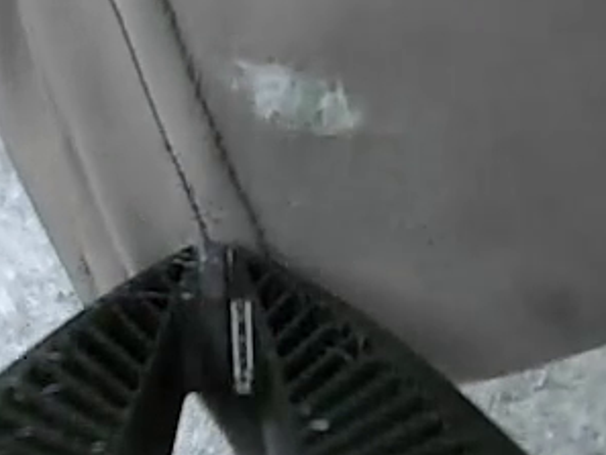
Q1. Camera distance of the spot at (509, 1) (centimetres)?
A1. It's 12.6 centimetres away.

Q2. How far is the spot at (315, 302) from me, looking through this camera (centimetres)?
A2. I'd estimate 11.7 centimetres.

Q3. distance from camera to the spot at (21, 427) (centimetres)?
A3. Somewhere near 9.3 centimetres.

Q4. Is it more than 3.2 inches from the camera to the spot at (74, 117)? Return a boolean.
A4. True

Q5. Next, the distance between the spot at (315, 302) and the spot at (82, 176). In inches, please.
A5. Roughly 1.6 inches in a straight line.

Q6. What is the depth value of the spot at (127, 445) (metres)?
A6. It's roughly 0.096 metres from the lens.

